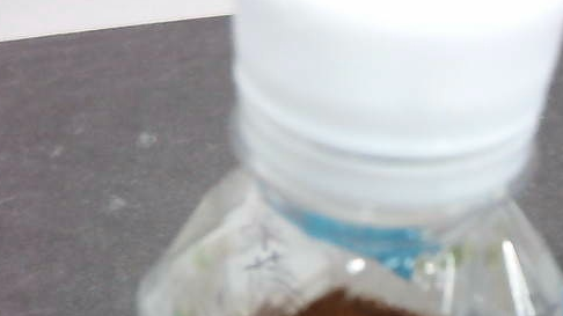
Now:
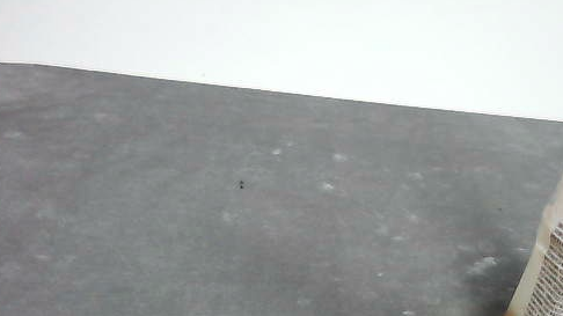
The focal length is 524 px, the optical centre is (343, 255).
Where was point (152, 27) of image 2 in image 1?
out of view
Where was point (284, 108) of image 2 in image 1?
[91, 63]
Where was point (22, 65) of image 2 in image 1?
out of view
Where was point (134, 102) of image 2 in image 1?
out of view
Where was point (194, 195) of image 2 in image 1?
out of view
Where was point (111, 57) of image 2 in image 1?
out of view
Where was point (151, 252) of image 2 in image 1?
out of view
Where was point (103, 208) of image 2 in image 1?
out of view
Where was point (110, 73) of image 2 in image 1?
out of view
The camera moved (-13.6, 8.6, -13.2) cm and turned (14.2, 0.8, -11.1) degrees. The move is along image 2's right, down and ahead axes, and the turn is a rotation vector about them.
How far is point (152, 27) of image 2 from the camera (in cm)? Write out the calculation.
Match in image 1: out of view, so can't triangulate
Depth by eye ≈ 63.2 cm
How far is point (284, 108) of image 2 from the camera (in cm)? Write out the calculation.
Match in image 1: (91, 63)
Lens distortion: small
Corrected for the turn = (91, 63) rotated by (-14.2, -0.8, 11.1) degrees = (126, 157)
Shift in x = 126 - 284 = -158 px
Pixels from centre = 126 - 343 = -217 px
Depth = (focal length * move right - pixels from centre * move ahead) / shift = (524 * (-13.6) - (-217) * (-13.2)) / (-158) = (-7126.4 - 2864.4) / (-158) = -9990.8 / (-158) = 63.2 cm
